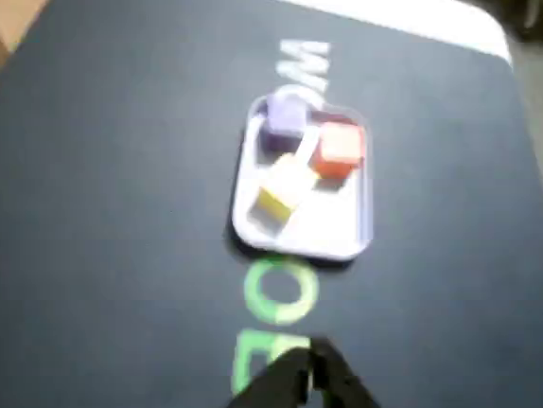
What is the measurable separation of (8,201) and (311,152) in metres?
0.160

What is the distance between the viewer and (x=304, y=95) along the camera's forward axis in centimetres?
22.3

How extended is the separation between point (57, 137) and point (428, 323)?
0.224m

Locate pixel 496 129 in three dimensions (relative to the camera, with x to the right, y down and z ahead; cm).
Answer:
(18.1, -6.0, 27.0)

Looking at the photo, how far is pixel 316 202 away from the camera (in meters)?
0.195

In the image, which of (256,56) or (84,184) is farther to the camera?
(256,56)

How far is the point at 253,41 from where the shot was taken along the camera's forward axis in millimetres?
228

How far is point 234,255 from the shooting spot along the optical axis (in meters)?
0.170

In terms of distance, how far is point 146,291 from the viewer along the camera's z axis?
15.1 cm

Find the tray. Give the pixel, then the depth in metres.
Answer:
(328, 228), 0.192 metres

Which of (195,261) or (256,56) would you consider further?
(256,56)

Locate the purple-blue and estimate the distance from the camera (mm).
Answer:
(285, 121), 186 mm

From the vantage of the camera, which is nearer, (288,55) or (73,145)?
(73,145)

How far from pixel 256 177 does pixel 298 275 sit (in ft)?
0.198

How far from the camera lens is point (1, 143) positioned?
0.516ft

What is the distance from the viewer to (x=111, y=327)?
142mm

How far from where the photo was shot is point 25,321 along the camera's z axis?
0.134 metres

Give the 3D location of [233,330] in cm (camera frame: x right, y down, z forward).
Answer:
(-1.8, 6.1, 15.7)
